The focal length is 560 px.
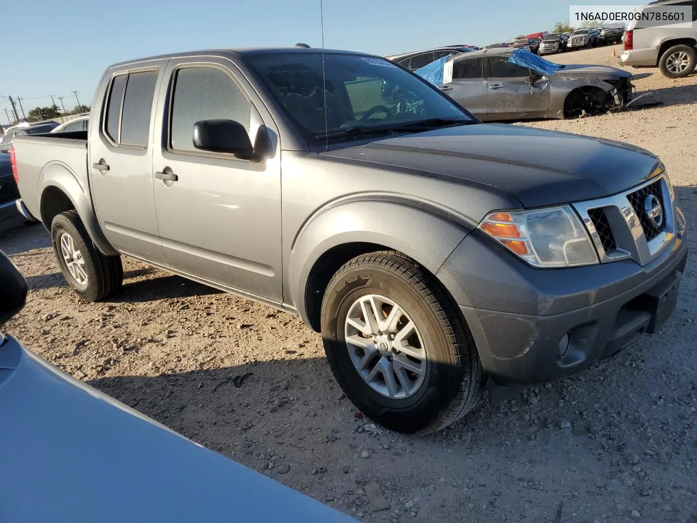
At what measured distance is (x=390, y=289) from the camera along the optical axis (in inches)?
97.0

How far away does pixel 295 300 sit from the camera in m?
2.93

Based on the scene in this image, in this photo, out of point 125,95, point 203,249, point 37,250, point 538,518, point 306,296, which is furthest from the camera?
point 37,250

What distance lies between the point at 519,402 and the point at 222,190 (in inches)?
76.9

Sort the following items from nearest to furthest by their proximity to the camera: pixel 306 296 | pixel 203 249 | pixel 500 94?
pixel 306 296 < pixel 203 249 < pixel 500 94

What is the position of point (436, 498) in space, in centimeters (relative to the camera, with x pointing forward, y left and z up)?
(231, -37, -98)

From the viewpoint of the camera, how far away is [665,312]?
248 cm

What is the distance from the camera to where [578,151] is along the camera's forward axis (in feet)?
8.55

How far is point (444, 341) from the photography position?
7.62ft

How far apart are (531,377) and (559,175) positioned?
827 millimetres

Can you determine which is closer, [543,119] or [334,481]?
[334,481]

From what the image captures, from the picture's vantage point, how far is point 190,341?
12.9ft

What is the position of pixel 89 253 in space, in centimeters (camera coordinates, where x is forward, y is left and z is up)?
(454, 211, 7)

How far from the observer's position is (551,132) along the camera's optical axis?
10.4 ft

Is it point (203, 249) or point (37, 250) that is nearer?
point (203, 249)

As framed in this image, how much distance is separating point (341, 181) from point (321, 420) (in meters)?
1.23

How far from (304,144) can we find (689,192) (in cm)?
495

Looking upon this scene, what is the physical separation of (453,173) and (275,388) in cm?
165

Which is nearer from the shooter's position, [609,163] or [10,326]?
[609,163]

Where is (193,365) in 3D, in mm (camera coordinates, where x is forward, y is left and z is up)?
(3580, 1000, -667)

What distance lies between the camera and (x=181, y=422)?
298 cm

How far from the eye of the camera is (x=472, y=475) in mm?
2420

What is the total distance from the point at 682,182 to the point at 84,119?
11.4 meters
